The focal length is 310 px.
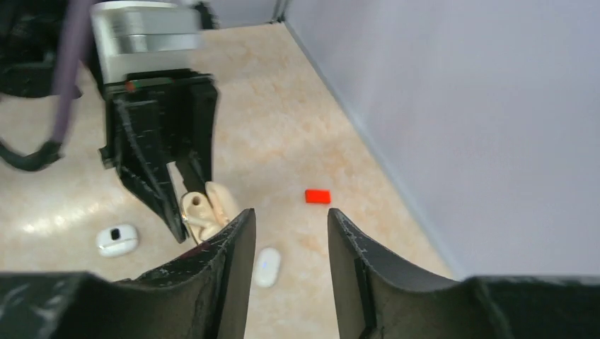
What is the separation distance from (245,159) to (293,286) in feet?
0.840

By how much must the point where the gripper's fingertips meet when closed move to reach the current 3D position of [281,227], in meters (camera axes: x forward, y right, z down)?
(0.421, -0.031, 0.084)

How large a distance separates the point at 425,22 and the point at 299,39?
0.378 metres

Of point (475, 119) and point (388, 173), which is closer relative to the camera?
point (475, 119)

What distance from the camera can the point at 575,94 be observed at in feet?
1.368

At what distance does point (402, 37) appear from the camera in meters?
0.603

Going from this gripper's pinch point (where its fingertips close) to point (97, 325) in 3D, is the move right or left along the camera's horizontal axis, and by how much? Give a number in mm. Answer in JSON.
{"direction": "left", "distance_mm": 19}

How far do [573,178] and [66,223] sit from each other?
763 millimetres

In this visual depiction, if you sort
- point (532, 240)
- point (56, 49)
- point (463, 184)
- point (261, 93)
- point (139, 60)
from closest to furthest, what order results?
point (139, 60) → point (56, 49) → point (532, 240) → point (463, 184) → point (261, 93)

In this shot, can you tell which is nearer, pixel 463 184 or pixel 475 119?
pixel 475 119

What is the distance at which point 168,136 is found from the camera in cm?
25.5

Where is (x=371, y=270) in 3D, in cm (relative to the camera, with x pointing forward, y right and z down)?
(7.6, 1.8, 2.5)

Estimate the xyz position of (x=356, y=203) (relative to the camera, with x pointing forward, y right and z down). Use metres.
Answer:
(0.651, 0.120, 0.068)

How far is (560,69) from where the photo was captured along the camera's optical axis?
0.423 m

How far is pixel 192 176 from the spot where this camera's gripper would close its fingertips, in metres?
0.149

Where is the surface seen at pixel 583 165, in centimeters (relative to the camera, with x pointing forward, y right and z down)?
(43.3, 40.5, -0.9)

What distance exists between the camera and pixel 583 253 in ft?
1.522

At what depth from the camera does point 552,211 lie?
48.1 cm

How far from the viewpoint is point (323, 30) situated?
2.522 ft

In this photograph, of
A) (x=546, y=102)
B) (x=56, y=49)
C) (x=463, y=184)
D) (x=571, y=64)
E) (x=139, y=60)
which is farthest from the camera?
(x=463, y=184)

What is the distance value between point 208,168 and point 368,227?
450 mm

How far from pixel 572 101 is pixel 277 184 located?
1.575 ft

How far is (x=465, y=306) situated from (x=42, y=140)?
652 millimetres

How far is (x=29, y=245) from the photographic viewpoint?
0.432 metres

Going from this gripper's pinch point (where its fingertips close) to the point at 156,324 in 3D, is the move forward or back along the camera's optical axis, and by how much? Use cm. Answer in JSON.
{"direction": "back", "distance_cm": 10.1}

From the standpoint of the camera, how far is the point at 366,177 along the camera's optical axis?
0.693 m

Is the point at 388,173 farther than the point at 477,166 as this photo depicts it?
Yes
